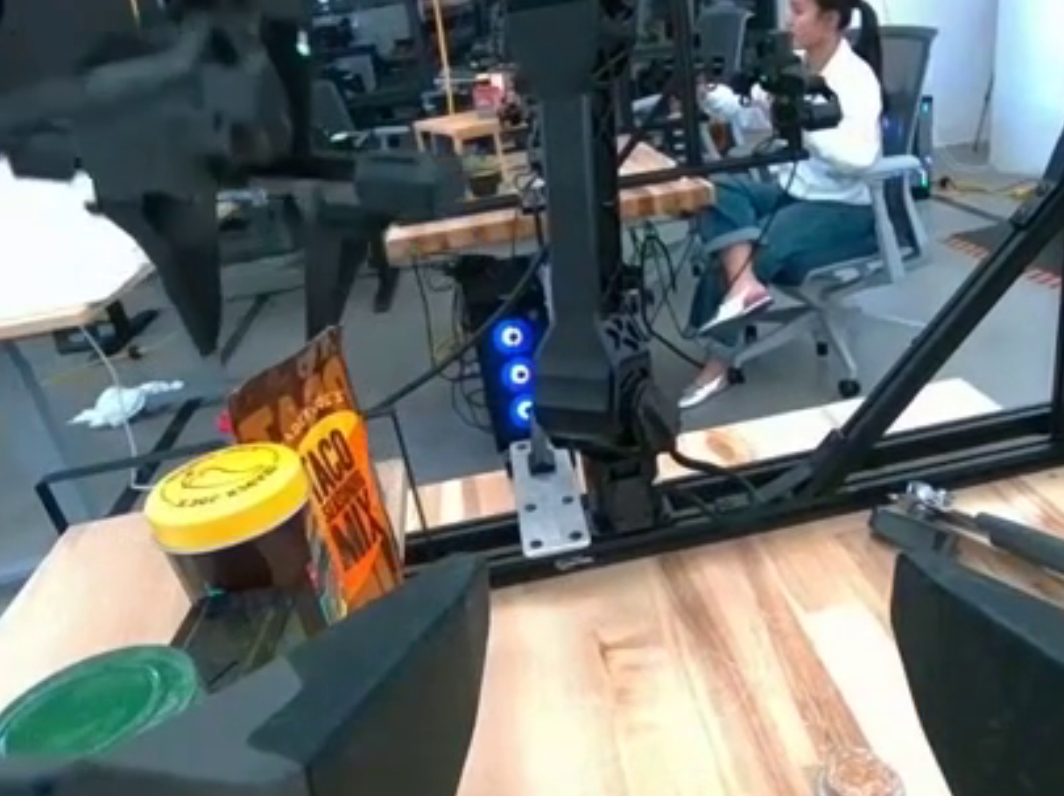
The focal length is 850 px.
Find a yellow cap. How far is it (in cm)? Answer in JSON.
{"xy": [227, 497], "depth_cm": 26.3}
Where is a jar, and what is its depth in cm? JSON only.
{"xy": [857, 794], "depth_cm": 36.7}
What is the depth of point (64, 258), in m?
1.887
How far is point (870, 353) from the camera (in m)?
2.779
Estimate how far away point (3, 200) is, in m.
1.784
